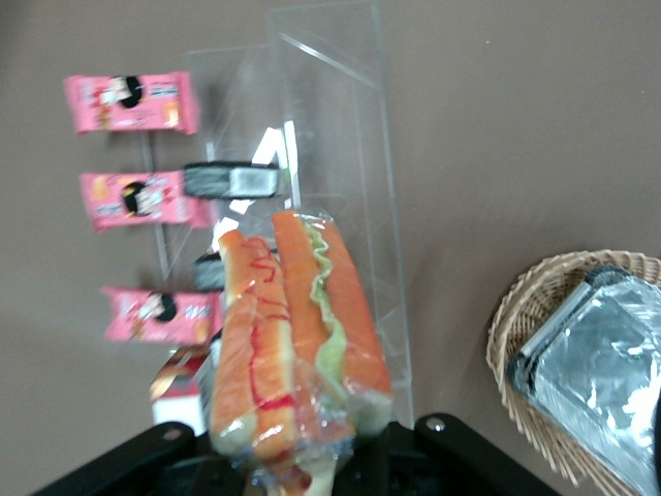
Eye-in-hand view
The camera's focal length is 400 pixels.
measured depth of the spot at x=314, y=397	9.3 cm
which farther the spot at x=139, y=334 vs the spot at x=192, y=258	The spot at x=192, y=258
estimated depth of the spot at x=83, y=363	46.3 cm
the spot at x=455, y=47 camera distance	43.0 cm
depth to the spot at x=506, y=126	44.0 cm
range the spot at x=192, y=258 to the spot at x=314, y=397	39.1 cm
